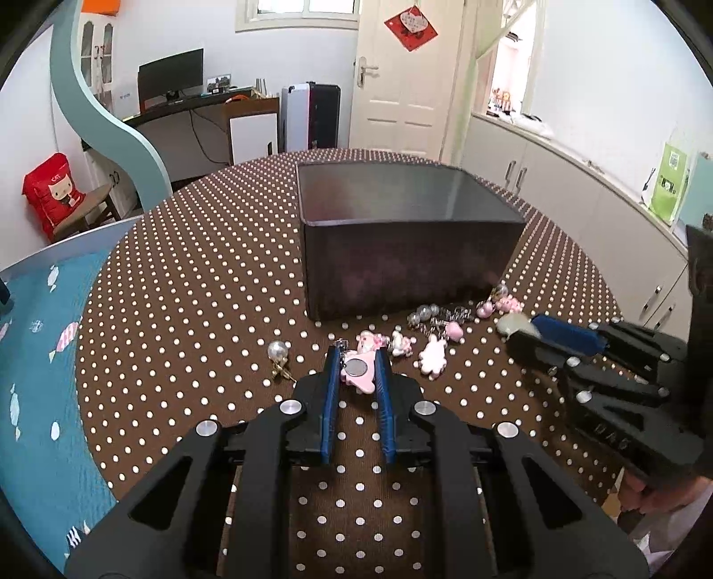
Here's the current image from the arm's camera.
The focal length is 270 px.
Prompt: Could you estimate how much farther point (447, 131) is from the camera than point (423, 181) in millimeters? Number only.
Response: 1777

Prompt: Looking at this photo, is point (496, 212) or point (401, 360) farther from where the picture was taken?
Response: point (496, 212)

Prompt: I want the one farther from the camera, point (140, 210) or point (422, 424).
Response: point (140, 210)

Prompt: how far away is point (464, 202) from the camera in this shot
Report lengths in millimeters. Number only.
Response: 218

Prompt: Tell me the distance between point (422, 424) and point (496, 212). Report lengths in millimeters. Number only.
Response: 169

